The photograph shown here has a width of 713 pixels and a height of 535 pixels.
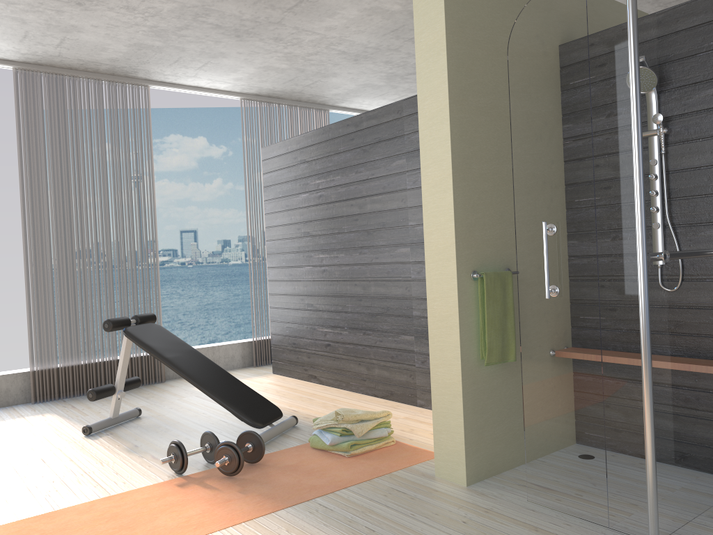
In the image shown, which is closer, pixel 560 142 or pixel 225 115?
pixel 560 142

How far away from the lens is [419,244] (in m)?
4.22

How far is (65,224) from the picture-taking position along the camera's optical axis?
5.20 metres

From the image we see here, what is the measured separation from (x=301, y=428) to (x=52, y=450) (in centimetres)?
149

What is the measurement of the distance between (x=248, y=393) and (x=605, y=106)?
2687mm

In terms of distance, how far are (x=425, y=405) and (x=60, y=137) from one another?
3.74m

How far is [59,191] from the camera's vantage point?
204 inches

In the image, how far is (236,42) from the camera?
476 cm

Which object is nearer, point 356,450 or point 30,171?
point 356,450

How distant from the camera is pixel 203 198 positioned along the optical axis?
34232mm

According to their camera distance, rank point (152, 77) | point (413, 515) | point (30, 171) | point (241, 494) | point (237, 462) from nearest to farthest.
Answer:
1. point (413, 515)
2. point (241, 494)
3. point (237, 462)
4. point (30, 171)
5. point (152, 77)

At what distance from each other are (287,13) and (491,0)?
1773 mm

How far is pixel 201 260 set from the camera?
34.2 m

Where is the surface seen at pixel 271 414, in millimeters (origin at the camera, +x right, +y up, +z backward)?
(-519, -903, -3785)

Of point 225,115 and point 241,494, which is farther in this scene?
point 225,115

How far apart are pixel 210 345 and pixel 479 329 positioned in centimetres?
385

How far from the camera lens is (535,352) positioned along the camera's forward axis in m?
2.50

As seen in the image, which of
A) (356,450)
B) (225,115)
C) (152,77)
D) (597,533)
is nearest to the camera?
(597,533)

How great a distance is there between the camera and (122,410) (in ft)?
15.2

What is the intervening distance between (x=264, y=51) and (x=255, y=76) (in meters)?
0.69

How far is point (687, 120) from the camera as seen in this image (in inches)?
92.7

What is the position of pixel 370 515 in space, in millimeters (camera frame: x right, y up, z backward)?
(56, -1020, -2536)

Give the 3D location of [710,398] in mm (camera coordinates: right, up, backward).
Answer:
(1395, -517, -2433)
